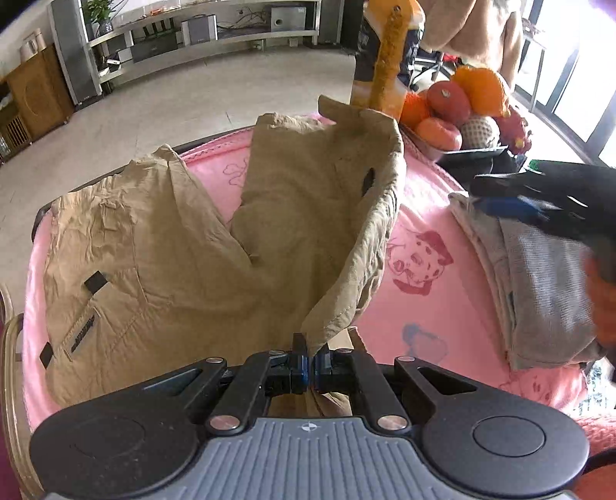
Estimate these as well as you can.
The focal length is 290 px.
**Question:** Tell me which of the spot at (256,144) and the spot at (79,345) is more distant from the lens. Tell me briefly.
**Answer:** the spot at (256,144)

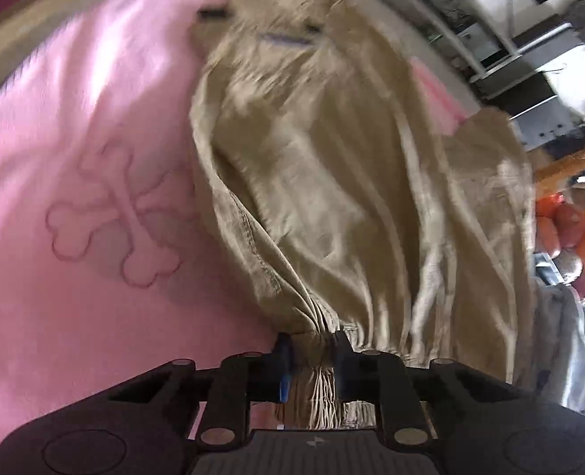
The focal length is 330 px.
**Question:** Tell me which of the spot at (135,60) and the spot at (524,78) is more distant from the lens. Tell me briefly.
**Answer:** the spot at (524,78)

